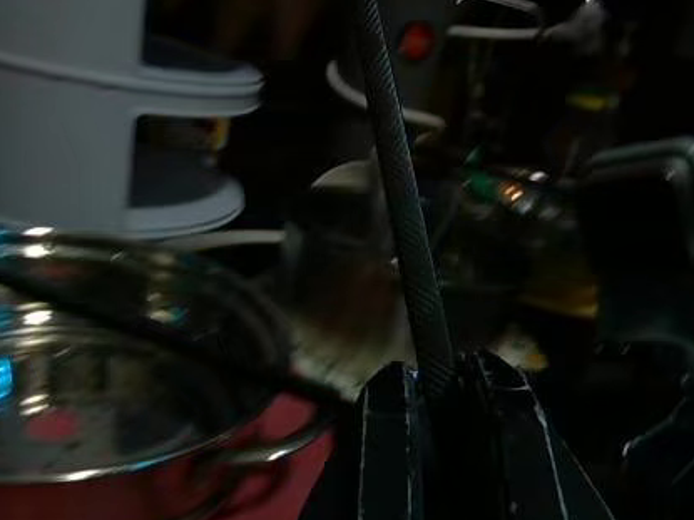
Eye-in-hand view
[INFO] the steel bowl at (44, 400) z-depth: 270 mm
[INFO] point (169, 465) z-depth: 203 mm
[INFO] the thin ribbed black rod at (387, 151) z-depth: 107 mm
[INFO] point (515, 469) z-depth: 73 mm
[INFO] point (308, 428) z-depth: 233 mm
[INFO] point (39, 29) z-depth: 389 mm
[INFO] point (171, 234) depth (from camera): 464 mm
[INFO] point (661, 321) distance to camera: 254 mm
